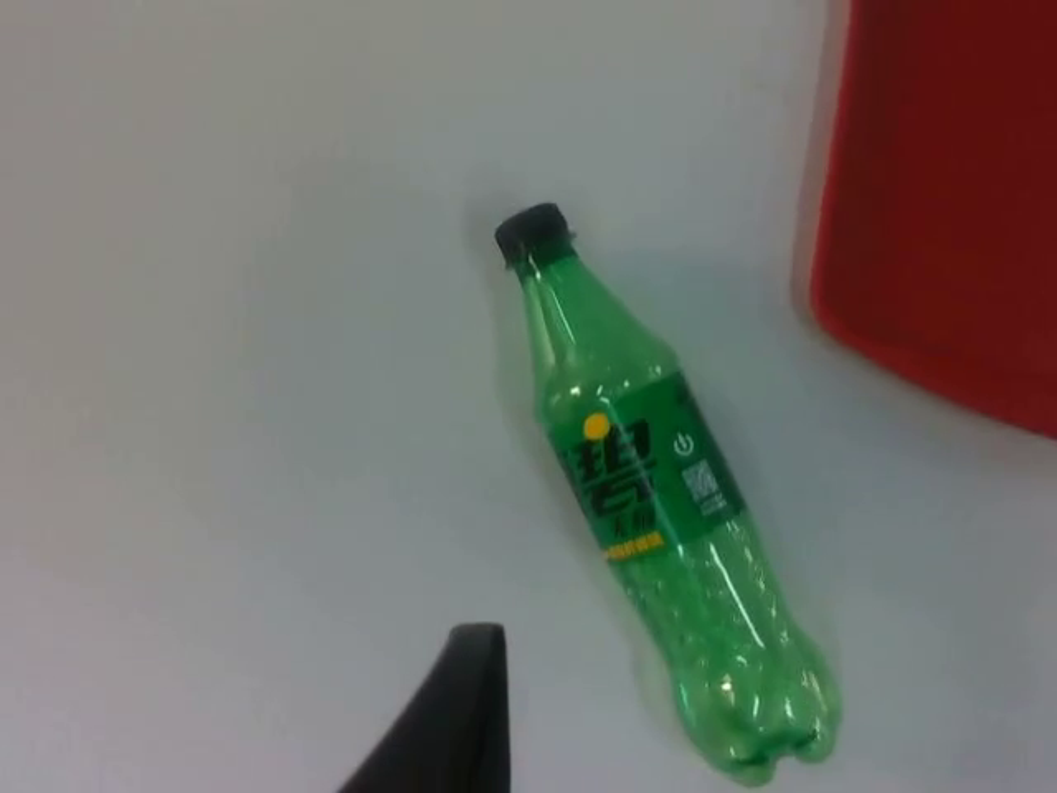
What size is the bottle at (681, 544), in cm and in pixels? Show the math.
Actual size ≈ 23.4 cm
Opposite edges: (520, 213), (783, 754)
Size in the image = √((783 − 520)² + (754 − 213)²) = 602 px
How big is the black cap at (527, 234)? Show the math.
Actual size ≈ 2.9 cm
Opposite edges: (497, 245), (566, 221)
Size in the image = √((566 − 497)² + (245 − 221)²) = 73 px
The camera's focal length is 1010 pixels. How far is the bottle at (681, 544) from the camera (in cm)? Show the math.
Depth = focal length × actual size / size in the image = 1010 × 23.4 / 602 = 39.3 cm
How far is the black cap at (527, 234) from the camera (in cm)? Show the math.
Depth = focal length × actual size / size in the image = 1010 × 2.9 / 73 = 40.1 cm
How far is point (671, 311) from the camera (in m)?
0.449
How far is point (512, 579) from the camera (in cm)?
41.3
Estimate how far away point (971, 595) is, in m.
0.459
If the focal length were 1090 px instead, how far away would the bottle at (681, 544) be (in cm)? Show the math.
Depth = focal length × actual size / size in the image = 1090 × 23.4 / 602 = 42.4 cm
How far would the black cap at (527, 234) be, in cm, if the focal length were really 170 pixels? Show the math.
Depth = focal length × actual size / size in the image = 170 × 2.9 / 73 = 6.8 cm
